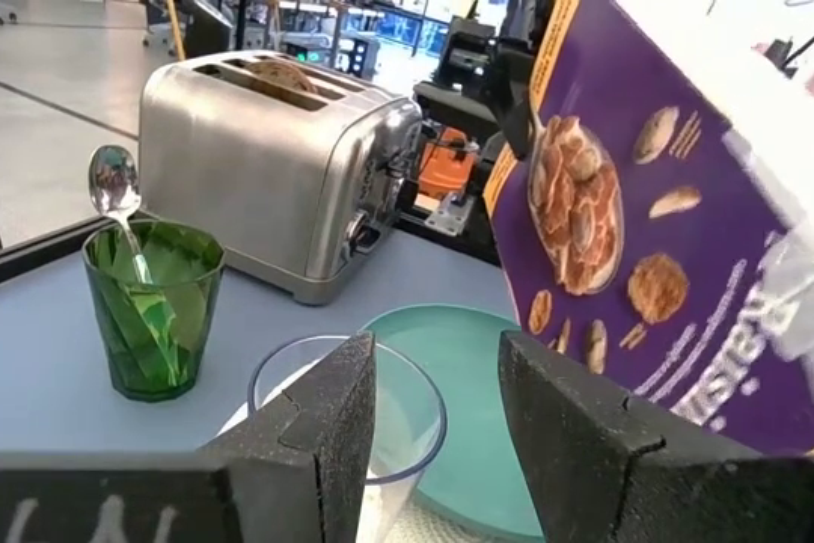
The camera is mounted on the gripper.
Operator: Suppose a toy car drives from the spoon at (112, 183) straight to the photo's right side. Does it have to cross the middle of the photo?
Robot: Yes.
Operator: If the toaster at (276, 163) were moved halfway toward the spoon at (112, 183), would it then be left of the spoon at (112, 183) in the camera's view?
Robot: No.
